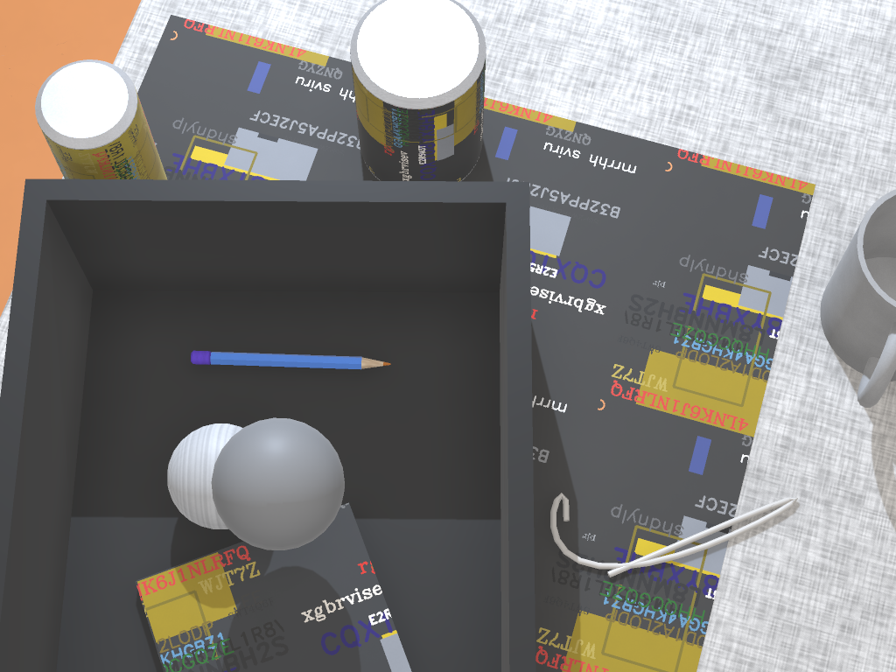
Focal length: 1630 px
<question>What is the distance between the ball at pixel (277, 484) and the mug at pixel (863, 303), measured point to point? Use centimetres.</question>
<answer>32.6 cm</answer>
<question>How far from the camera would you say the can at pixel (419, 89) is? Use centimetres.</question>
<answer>87.0 cm</answer>
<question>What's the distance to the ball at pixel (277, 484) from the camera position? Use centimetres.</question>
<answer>78.9 cm</answer>
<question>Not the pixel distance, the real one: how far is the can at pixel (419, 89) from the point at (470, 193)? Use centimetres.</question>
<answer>7.3 cm</answer>
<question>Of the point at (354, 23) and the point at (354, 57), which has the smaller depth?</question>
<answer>the point at (354, 57)</answer>
